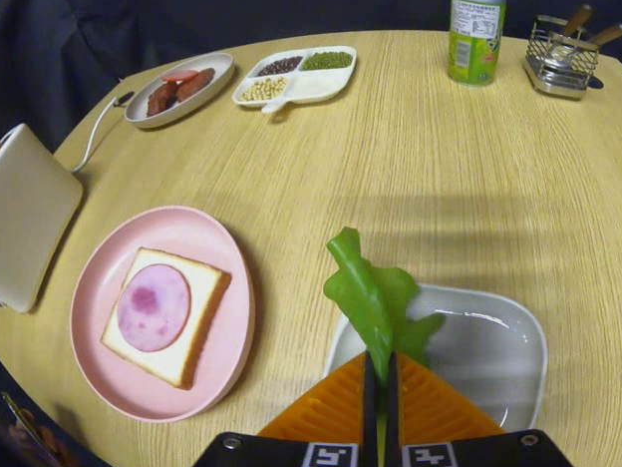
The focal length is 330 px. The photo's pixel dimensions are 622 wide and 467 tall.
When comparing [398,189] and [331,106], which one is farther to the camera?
[331,106]

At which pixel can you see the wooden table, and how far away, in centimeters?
(483,182), 24.4 centimeters

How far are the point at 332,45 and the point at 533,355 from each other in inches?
22.37

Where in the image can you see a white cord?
[97,133]

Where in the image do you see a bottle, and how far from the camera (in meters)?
(476, 23), 0.237 meters

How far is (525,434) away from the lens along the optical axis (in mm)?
57

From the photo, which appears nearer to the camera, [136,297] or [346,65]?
[136,297]

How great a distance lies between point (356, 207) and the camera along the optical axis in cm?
26.8

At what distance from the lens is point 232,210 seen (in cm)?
30.6

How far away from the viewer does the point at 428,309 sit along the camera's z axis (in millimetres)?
199

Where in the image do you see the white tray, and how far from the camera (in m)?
(498, 352), 0.169 m

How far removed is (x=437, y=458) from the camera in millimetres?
58

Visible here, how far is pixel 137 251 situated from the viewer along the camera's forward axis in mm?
273

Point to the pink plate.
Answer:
[100, 307]

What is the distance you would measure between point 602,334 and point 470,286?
109 mm

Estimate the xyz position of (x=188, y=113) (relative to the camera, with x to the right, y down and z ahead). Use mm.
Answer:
(-196, -204, 447)

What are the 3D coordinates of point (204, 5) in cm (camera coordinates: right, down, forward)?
(-32.3, -65.2, 60.8)

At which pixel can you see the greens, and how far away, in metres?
(371, 299), 0.148 metres

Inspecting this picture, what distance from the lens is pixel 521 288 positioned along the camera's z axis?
0.19 metres

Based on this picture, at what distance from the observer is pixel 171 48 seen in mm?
807

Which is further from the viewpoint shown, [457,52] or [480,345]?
[457,52]

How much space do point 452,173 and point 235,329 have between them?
228 mm

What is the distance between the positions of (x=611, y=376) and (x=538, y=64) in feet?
1.29
